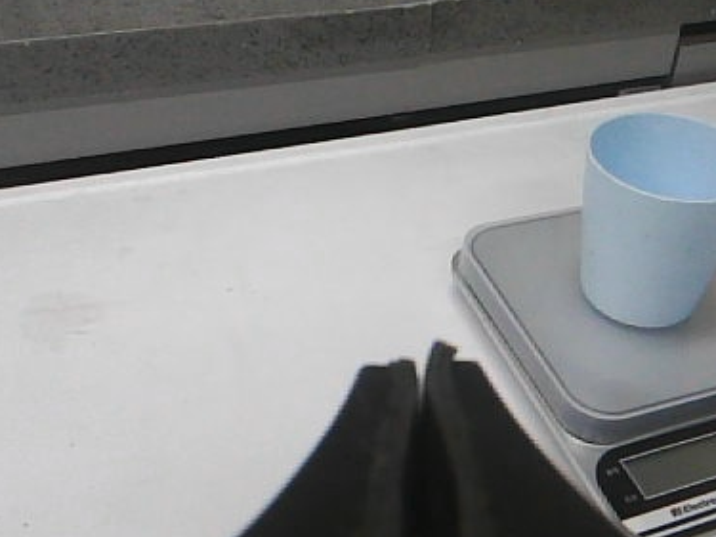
Q: In the actual world, the point at x=604, y=197 is how far from the point at x=390, y=323? Use cm. Number only.
A: 14.4
Q: For this image, is the camera closer to the point at x=715, y=385 or not, when compared with the point at x=390, y=323? True or false?
A: true
Q: the depth at the point at x=90, y=472? Use cm. Number only.
A: 42.1
Q: Quick one: depth of the point at x=81, y=386? Use cm. Number only.
A: 46.0
